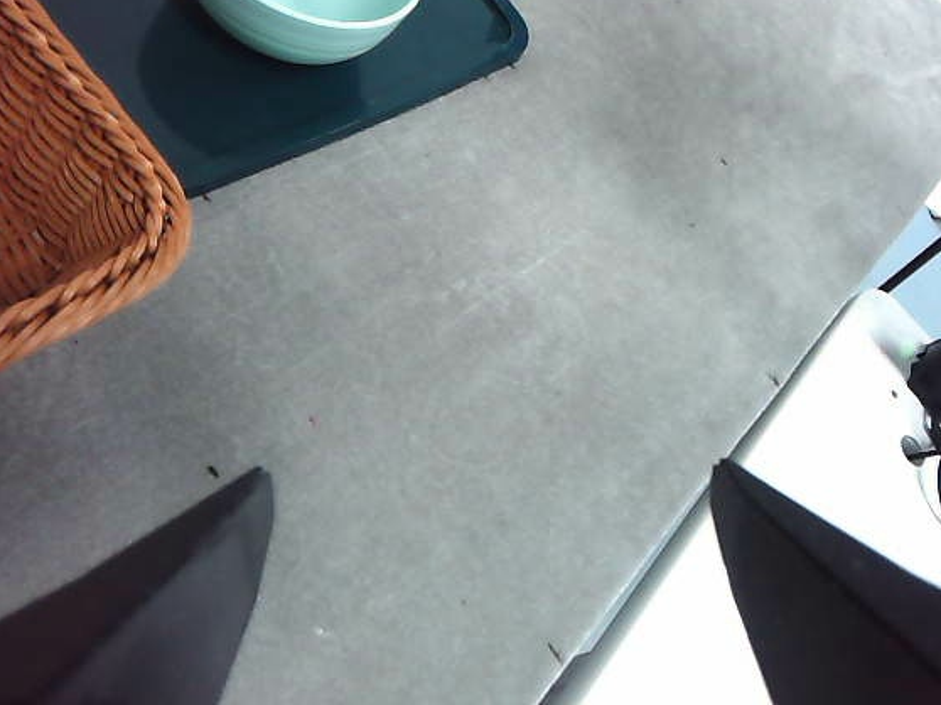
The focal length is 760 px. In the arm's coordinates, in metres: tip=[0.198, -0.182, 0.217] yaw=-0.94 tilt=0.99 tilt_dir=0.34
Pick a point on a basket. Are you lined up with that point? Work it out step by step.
Basket: at (44, 182)
Spot straight below the gripper: (280, 658)
Error right in the picture: about -0.115 m
Error up in the picture: about 0.149 m
Picture right, in the arm's axes = (cos(yaw), sin(yaw)) = (cos(-0.94), sin(-0.94)) = (0.590, -0.808)
Picture up, in the arm's axes = (-sin(yaw), cos(yaw)) = (0.808, 0.590)
Move = error right * picture right + error up * picture up = -0.115 * (0.590, -0.808) + 0.149 * (0.808, 0.590) = (0.053, 0.181) m
New position = tip + move = (0.198, -0.182) + (0.053, 0.181) = (0.251, -0.001) m
Distance to move = sqrt(0.053^2 + 0.181^2) = 0.189 m
Lined up (within 0.02 m)? 0.189 >= 0.02, so no
